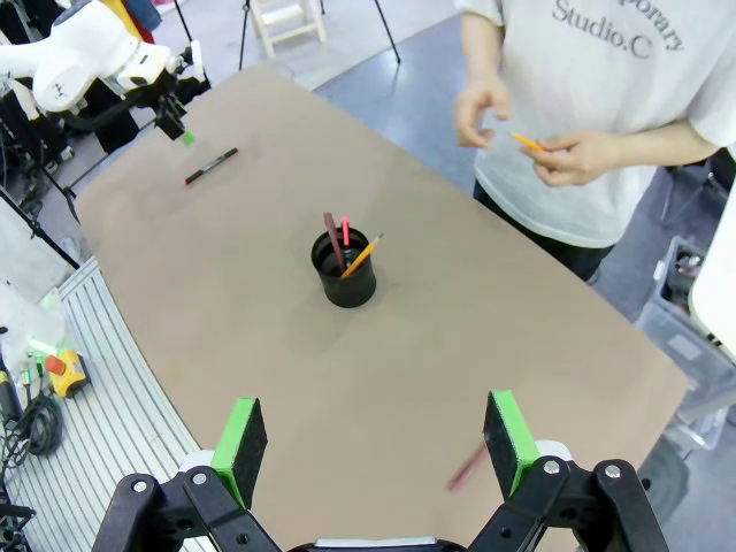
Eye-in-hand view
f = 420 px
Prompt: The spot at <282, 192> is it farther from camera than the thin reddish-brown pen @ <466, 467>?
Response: Yes.

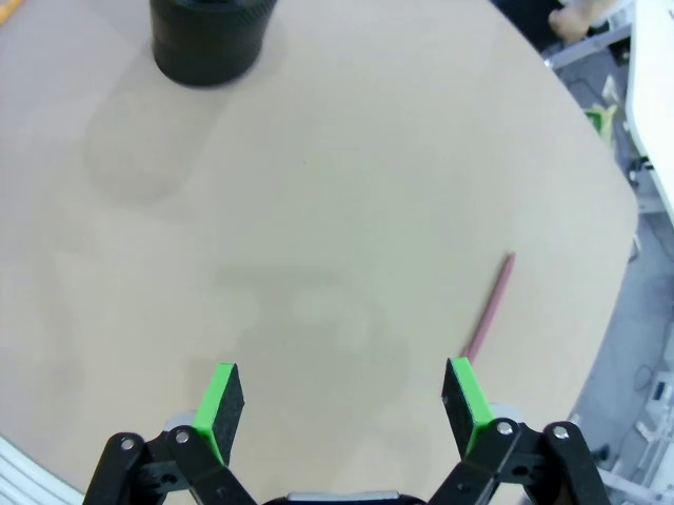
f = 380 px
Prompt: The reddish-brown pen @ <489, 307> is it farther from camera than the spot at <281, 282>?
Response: Yes.

